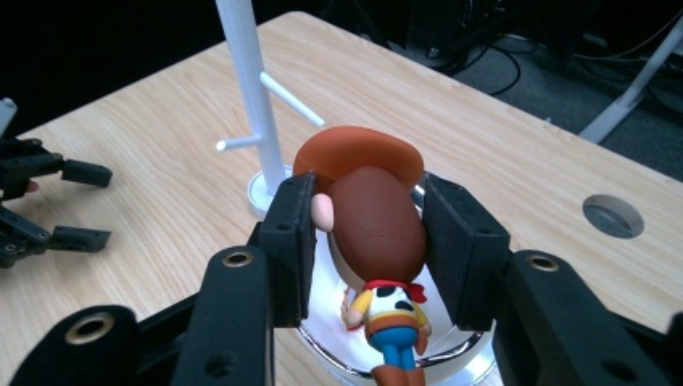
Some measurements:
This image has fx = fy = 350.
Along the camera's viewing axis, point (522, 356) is 6.4 centimetres out.
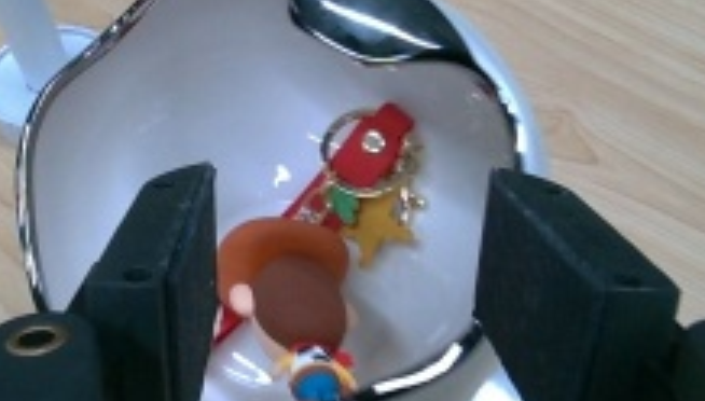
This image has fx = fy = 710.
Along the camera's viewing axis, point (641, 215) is 27.0 centimetres out.
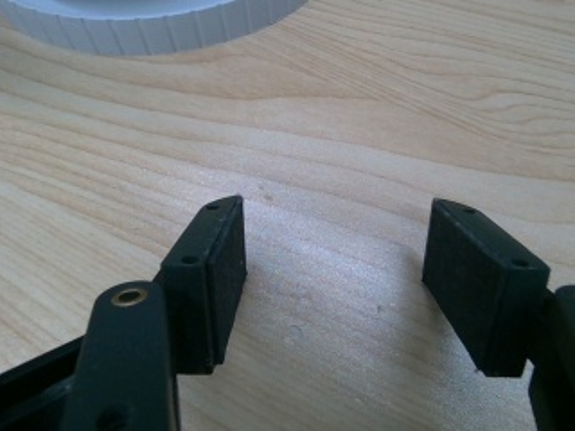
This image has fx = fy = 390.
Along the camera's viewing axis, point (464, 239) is 7.6 centimetres out.
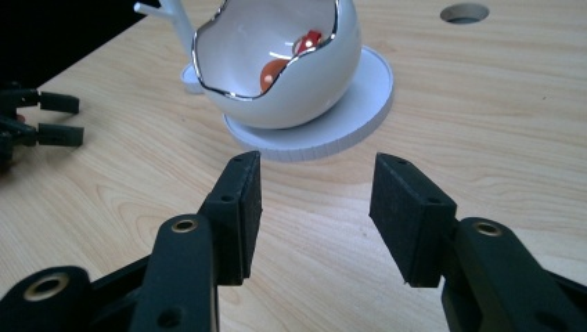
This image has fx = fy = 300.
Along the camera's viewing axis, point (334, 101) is 23.3 centimetres out.
